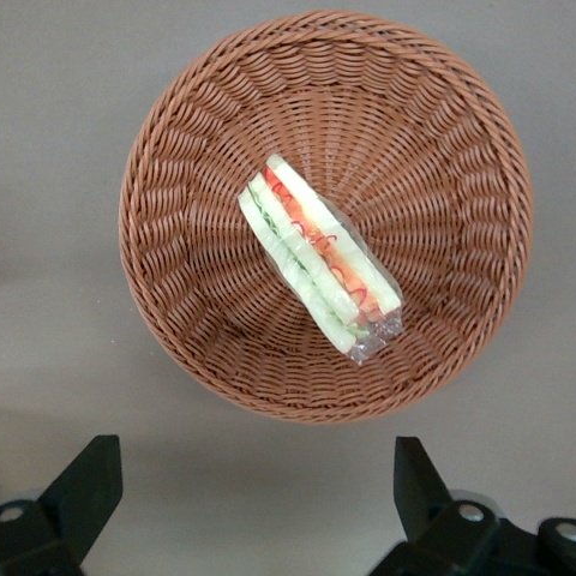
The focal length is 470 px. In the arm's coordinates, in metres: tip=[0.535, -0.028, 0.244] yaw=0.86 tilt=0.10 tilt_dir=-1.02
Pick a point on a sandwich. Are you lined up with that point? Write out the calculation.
Sandwich: pixel (321, 255)
Going straight down, the gripper lands at: (288, 286)
Gap right in the picture ≈ 0.024 m
Gap up in the picture ≈ 0.041 m
Picture right, in the arm's axes = (cos(yaw), sin(yaw)) = (cos(0.86), sin(0.86)) = (0.652, 0.758)
Picture up, in the arm's axes = (-sin(yaw), cos(yaw)) = (-0.758, 0.652)
Move = gap right × picture right + gap up × picture up = 0.024 × (0.652, 0.758) + 0.041 × (-0.758, 0.652) = (-0.015, 0.045) m
Target = tip + move = (0.535, -0.028) + (-0.015, 0.045) = (0.520, 0.017) m
Distance to move = √((-0.015)² + 0.045²) = 0.047 m
Lined up (within 0.02 m)? 0.047 ≥ 0.02, so no
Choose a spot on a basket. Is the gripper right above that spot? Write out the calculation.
Basket: pixel (185, 144)
Going straight down, the gripper lands at: (288, 286)
Gap right in the picture ≈ -0.072 m
Gap up in the picture ≈ 0.111 m
Picture right, in the arm's axes = (cos(yaw), sin(yaw)) = (cos(0.86), sin(0.86)) = (0.652, 0.758)
Picture up, in the arm's axes = (-sin(yaw), cos(yaw)) = (-0.758, 0.652)
Move = gap right × picture right + gap up × picture up = -0.072 × (0.652, 0.758) + 0.111 × (-0.758, 0.652) = (-0.131, 0.018) m
Target = tip + move = (0.535, -0.028) + (-0.131, 0.018) = (0.404, -0.010) m
Distance to move = √((-0.131)² + 0.018²) = 0.132 m
Lined up (within 0.02 m)? 0.132 ≥ 0.02, so no
